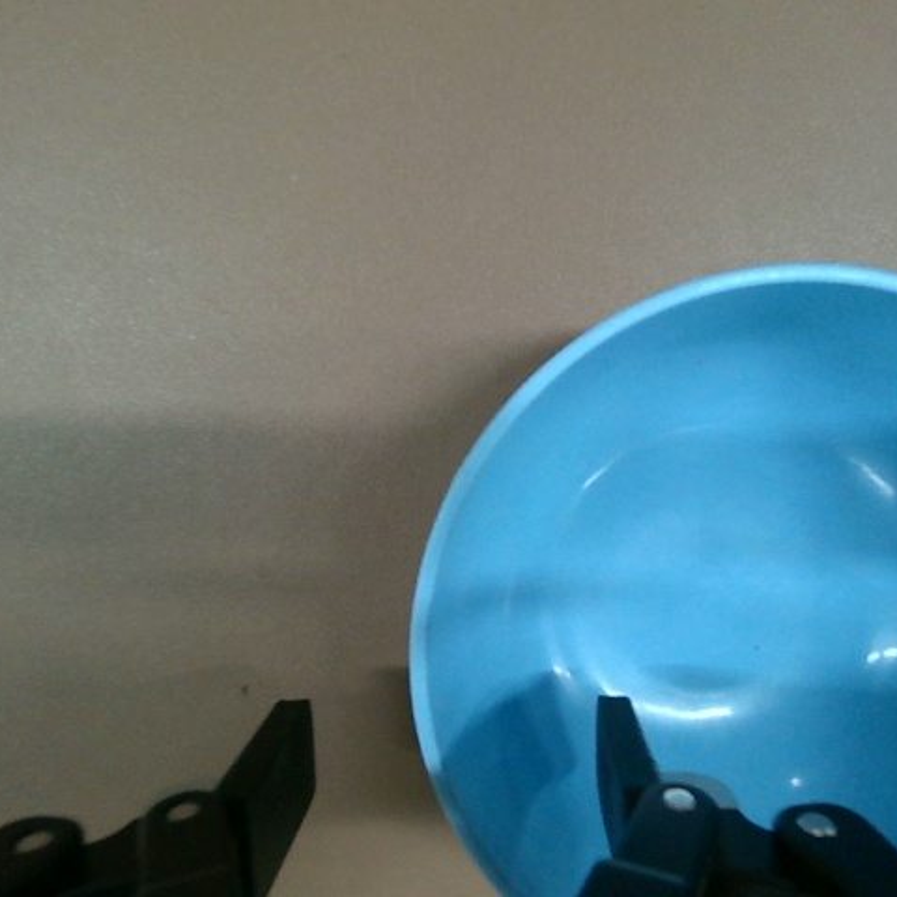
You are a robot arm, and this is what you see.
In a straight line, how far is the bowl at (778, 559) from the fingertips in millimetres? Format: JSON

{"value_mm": 86}

